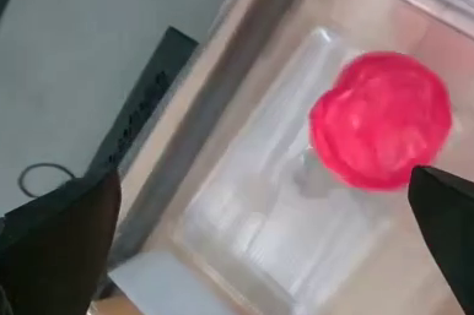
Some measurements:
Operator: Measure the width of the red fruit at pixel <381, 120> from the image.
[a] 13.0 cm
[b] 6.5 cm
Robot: [b]
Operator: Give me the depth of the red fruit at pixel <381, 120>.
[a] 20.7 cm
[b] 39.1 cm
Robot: [a]
